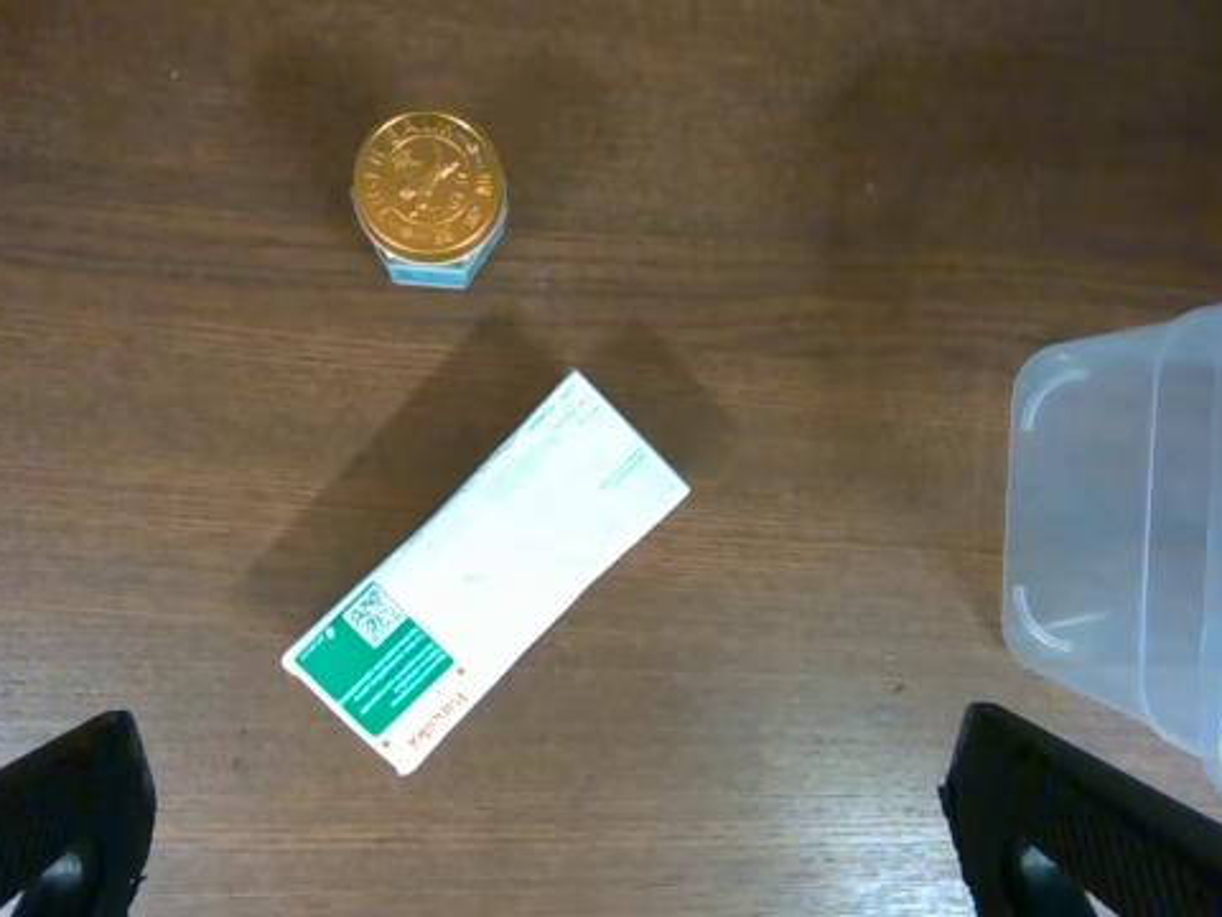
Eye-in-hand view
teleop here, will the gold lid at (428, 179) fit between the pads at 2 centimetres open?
no
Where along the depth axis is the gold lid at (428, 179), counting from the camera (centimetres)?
21.7 centimetres from the camera.
